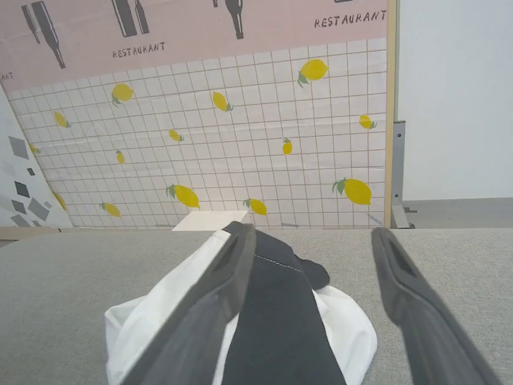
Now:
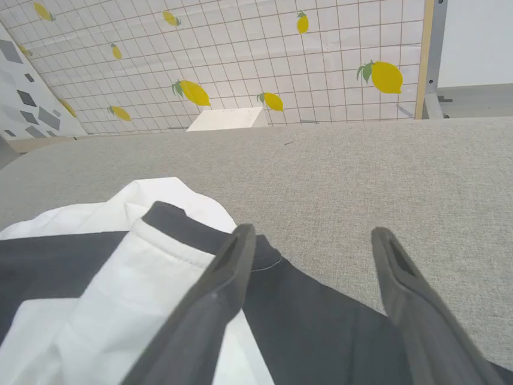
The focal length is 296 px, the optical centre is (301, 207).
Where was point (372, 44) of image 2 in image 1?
[345, 165]
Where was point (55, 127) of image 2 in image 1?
[42, 218]
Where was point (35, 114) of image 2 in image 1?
[26, 204]
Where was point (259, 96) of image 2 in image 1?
[245, 201]
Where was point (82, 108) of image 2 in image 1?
[75, 202]
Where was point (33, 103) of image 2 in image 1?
[26, 194]
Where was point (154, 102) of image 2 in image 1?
[146, 201]
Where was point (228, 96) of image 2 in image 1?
[217, 200]
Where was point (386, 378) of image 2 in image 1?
out of view
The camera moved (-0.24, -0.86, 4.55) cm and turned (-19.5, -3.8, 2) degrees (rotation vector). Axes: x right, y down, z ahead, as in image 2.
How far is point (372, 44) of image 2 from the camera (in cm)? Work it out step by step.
In image 1: (345, 165)
Lens distortion: small
With the camera's turn undone = (345, 165) rotated by (19.5, 3.8, -2) degrees = (368, 49)
Shift in y = 49 − 44 = 5 px, too small to triangulate
Estimated depth ≈ 68.6 cm
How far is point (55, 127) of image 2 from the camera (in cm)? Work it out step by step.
In image 1: (42, 218)
Lens distortion: too large to triangulate
Estimated depth ≈ 113.4 cm
